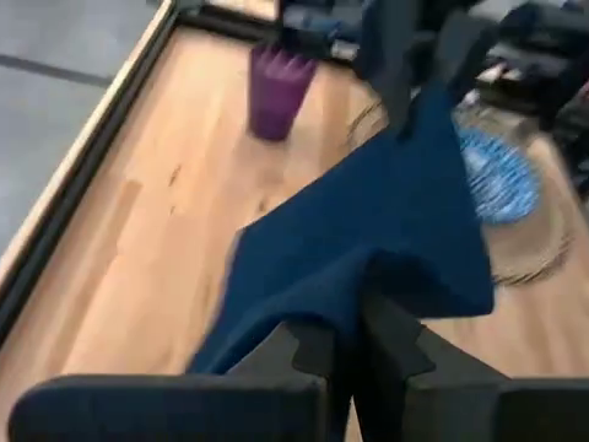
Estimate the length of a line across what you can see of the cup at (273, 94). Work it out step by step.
True size ~ 7.5 cm
Opposite edges: (249, 86), (301, 104)
Apparent size = sqrt((301 - 249)**2 + (104 - 86)**2) = 55 px
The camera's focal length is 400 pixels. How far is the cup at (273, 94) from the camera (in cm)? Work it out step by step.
Depth = focal length * true size / apparent size = 400 * 7.5 / 55 = 54.5 cm
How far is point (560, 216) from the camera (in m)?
0.637
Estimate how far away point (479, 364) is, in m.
0.062
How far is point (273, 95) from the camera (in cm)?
53.0
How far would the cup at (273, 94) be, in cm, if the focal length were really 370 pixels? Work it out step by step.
Depth = focal length * true size / apparent size = 370 * 7.5 / 55 = 50.5 cm
